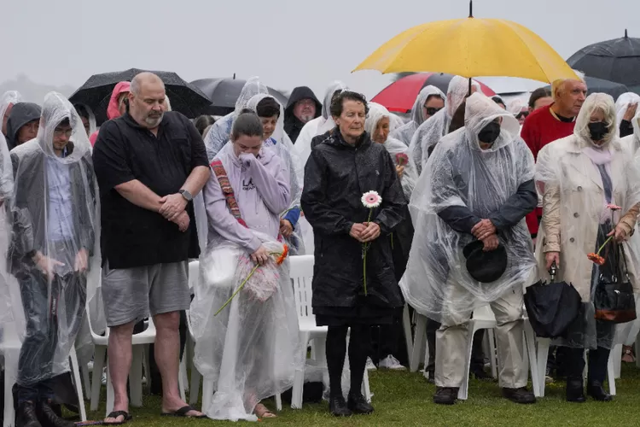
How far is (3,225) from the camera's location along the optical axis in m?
12.2

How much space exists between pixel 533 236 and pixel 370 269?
3003 millimetres

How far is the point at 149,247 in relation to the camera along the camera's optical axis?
41.0 ft

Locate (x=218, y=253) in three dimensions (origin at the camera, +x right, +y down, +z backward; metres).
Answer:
(-0.56, 0.22, -12.99)

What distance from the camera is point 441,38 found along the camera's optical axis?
1503 cm

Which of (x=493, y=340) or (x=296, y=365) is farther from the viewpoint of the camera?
(x=493, y=340)

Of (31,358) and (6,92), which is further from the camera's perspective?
(6,92)

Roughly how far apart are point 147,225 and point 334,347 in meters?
1.37

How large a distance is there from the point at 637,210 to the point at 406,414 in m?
2.21

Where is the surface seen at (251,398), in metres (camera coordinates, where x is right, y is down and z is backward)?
(-0.38, 1.03, -12.99)

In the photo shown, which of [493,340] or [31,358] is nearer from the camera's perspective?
[31,358]

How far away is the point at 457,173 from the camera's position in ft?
45.7

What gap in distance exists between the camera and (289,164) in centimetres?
1560

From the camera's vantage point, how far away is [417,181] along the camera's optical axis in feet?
47.7

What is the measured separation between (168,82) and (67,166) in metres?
6.26

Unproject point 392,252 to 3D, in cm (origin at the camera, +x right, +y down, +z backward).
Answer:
(50, 27, -1610)

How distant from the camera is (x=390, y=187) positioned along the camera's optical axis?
13.3 meters

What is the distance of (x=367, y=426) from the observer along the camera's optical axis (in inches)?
487

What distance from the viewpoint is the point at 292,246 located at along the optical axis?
15614 mm

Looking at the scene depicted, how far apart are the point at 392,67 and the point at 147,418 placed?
315 cm

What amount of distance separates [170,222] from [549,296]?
2.55m
